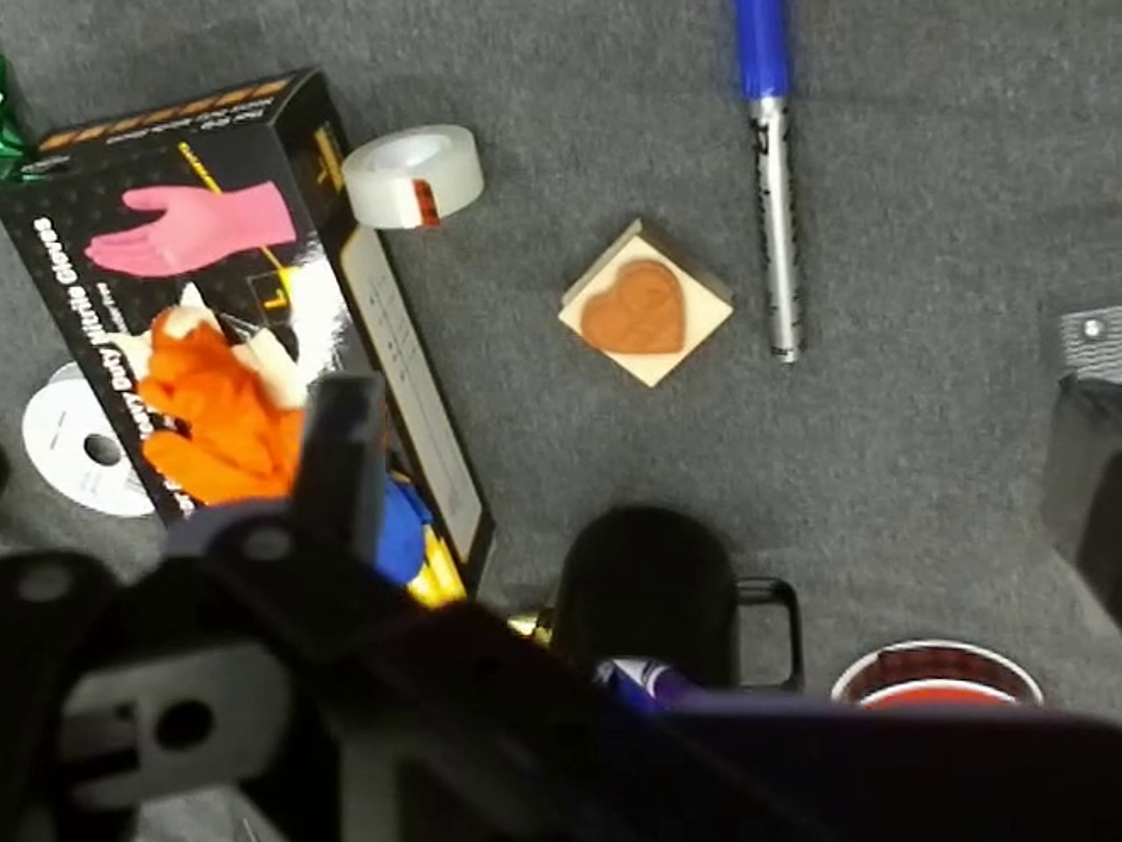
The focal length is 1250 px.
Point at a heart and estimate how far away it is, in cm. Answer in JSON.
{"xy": [633, 316], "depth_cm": 51.7}
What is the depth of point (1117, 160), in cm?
46.2
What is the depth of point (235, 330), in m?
0.51
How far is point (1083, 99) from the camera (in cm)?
45.3
